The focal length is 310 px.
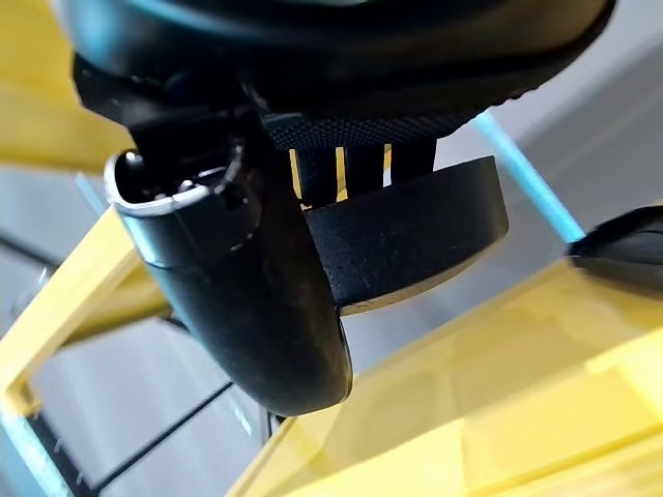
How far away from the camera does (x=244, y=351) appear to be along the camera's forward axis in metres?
0.079

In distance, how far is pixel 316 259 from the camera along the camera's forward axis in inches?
3.36

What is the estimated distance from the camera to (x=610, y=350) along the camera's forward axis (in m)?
0.154

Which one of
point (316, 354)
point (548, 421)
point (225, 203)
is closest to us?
point (225, 203)

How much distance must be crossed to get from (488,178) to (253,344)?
0.294ft

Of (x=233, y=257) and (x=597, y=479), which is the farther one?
(x=597, y=479)

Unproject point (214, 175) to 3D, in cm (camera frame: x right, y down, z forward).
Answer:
(-2.2, -1.6, 5.9)

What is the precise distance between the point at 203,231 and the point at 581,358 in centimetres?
19.1

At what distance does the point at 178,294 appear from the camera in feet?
0.227

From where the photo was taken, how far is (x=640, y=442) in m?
0.107

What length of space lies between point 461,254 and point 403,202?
0.091ft

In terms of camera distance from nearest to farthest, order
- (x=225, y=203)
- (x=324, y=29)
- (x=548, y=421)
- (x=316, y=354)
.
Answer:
(x=324, y=29) → (x=225, y=203) → (x=316, y=354) → (x=548, y=421)

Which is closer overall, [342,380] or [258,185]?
[258,185]

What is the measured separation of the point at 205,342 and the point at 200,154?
4.6 cm

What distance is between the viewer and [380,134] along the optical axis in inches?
2.41

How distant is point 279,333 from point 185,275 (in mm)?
28

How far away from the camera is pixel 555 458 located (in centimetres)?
12.0

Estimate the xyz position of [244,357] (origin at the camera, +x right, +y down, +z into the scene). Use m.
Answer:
(-0.022, 0.025, 0.080)

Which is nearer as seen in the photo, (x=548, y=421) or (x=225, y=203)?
(x=225, y=203)

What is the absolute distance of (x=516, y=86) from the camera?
0.046 metres

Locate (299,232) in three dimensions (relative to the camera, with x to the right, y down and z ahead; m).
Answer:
(-0.008, -0.007, 0.080)

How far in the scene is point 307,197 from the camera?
130mm

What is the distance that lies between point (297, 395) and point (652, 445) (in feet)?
0.402
